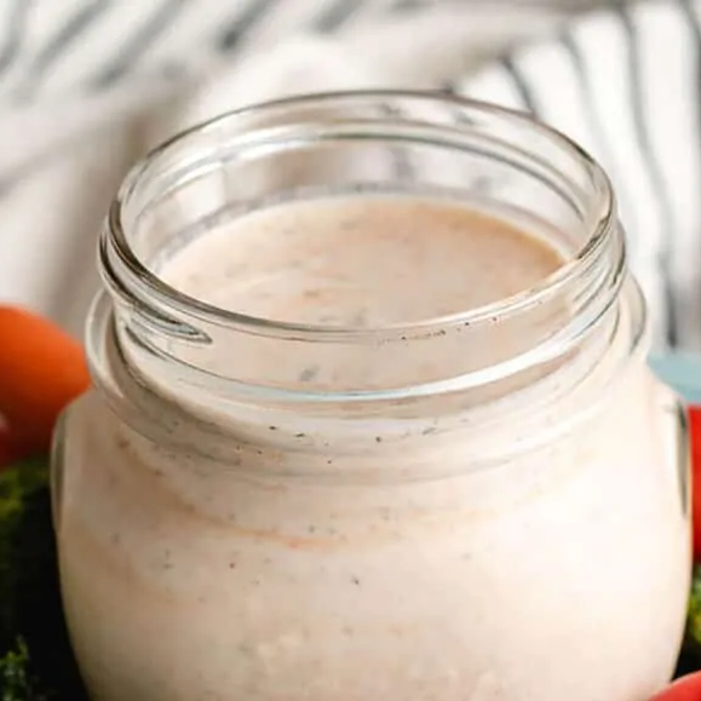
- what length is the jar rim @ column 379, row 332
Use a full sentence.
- Along its longest axis, the jar rim @ column 379, row 332 measures 0.069 metres.
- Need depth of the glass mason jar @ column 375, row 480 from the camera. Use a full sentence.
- From where the picture was taken, the glass mason jar @ column 375, row 480 is about 0.319 metres away.
